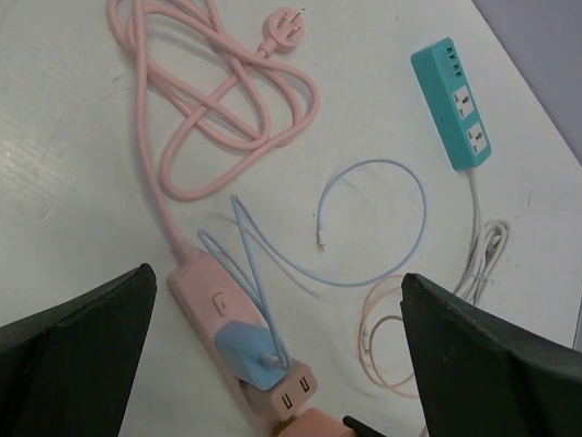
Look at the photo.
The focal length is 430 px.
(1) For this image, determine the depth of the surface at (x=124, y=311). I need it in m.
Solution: 0.123 meters
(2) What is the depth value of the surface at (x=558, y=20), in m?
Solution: 0.577 meters
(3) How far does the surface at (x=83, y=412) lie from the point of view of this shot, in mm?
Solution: 100 millimeters
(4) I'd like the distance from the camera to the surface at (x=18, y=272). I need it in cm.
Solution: 27.6 centimeters
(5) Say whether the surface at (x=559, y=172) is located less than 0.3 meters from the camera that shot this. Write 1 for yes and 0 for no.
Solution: 0
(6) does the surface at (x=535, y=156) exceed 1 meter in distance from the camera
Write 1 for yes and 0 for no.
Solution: 0
